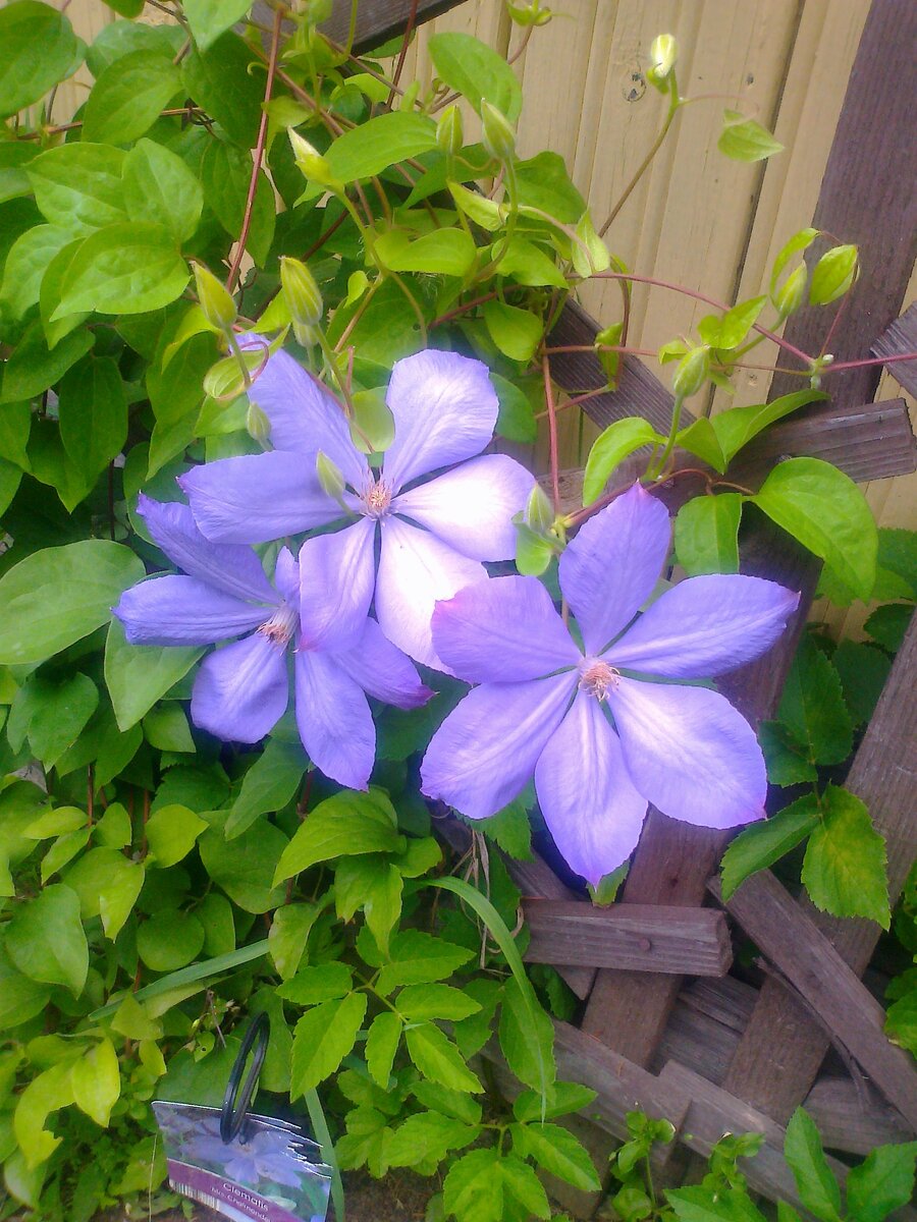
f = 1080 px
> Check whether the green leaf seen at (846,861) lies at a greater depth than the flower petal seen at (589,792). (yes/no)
yes
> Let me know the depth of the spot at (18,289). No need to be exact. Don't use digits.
four hundred fifty-five millimetres
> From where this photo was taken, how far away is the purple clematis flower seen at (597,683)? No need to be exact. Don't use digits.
four hundred six millimetres
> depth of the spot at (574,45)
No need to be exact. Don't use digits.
six hundred fifty-six millimetres
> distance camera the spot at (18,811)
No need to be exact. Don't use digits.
six hundred twenty-eight millimetres
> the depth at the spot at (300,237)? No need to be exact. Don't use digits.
five hundred forty millimetres
